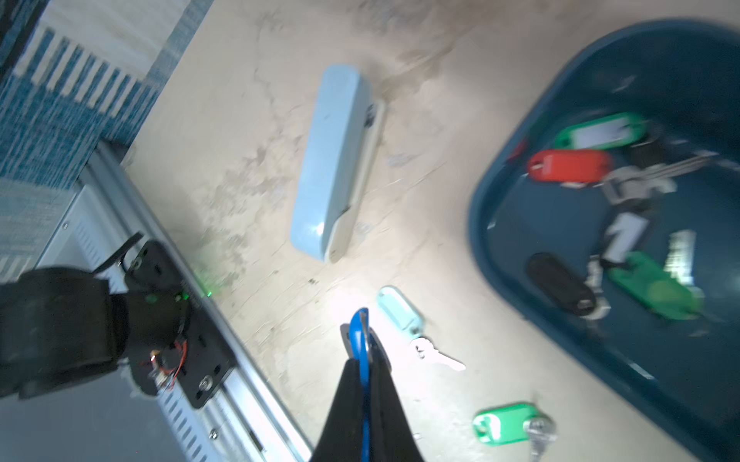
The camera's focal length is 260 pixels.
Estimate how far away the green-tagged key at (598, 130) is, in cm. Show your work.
True size ≈ 2.1 cm
Edges: (596, 119), (603, 149)
Size in the image = √((603 - 596)² + (149 - 119)²) = 31 px
Distance from the camera = focal length · true size / size in the image = 260 · 2.1 / 31 = 17.6 cm
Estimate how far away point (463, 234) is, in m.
0.220
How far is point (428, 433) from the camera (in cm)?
21.2
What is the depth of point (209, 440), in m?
0.276
